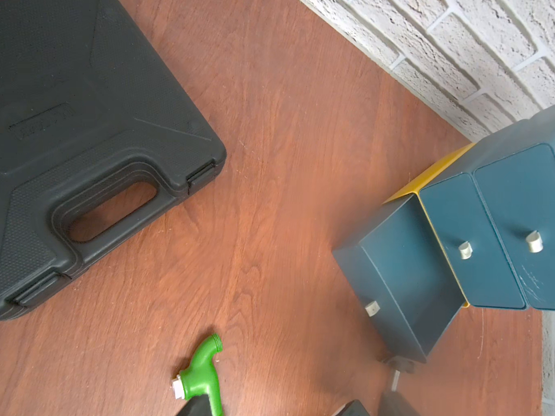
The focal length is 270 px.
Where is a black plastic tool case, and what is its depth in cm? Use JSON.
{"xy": [55, 114], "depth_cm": 22.0}
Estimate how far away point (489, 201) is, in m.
0.315
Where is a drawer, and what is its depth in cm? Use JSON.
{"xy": [450, 198], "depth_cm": 34.7}
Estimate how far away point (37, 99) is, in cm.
21.7
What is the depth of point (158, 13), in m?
0.327
